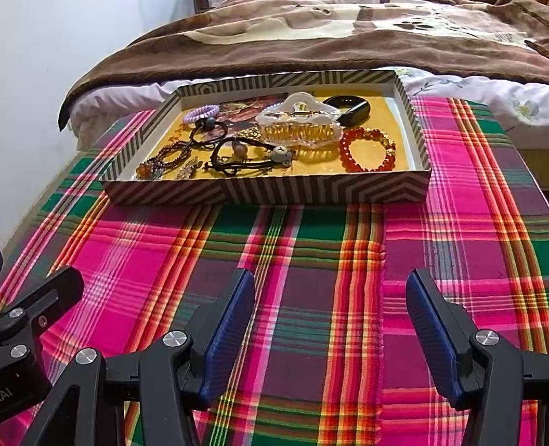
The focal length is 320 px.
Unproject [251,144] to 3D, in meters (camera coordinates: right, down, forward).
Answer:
(-0.025, -0.080, 0.327)

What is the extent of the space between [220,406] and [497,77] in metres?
0.79

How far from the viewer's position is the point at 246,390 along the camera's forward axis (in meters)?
0.18

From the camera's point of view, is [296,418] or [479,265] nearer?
[296,418]

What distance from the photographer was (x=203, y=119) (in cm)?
38.9

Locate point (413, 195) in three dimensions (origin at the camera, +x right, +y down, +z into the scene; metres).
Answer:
(0.116, -0.022, 0.251)

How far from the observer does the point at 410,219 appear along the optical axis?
0.805 ft

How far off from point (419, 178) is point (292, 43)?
698 millimetres

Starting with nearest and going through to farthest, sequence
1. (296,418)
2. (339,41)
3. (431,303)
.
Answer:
(431,303)
(296,418)
(339,41)

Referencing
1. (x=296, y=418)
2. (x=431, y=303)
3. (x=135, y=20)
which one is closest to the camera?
(x=431, y=303)

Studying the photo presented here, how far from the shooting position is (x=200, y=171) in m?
0.34

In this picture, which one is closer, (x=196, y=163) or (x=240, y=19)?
(x=196, y=163)

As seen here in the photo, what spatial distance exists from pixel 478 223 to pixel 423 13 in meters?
1.25

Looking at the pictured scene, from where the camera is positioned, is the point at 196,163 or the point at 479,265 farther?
the point at 196,163

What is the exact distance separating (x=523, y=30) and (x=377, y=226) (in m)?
1.37

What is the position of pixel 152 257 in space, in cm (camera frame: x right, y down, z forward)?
(-10.8, 3.1, 26.7)

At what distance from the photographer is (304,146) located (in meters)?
0.33

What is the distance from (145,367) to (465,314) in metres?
0.09

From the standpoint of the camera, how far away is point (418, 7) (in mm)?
1136

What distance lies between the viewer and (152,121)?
1.287ft

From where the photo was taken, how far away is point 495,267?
195mm

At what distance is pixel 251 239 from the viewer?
26.3 centimetres

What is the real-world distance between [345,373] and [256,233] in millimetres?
135
